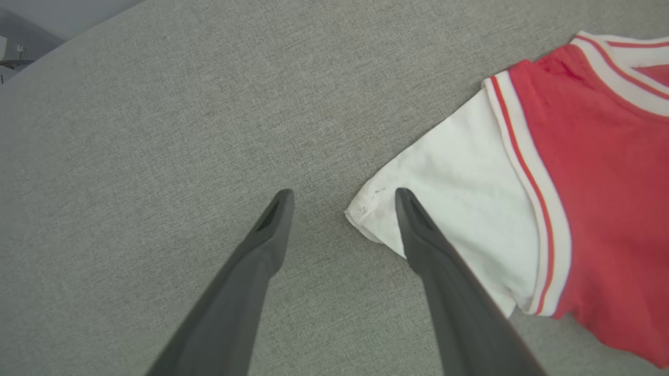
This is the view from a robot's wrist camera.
Work out how far point (332,62) is from the camera's viewpoint.
=> 6.7 in.
What's the depth of the sleeve at pixel (460,199) in this frame?
=> 6.3 in.
Find the depth of point (576,222).
=> 5.9 in.
Seen from the camera, which is farther off, point (601,47) or point (492,356)?
=> Point (601,47).
Please tell me the depth of point (451,40) as seen from the camera.
=> 6.7 in.
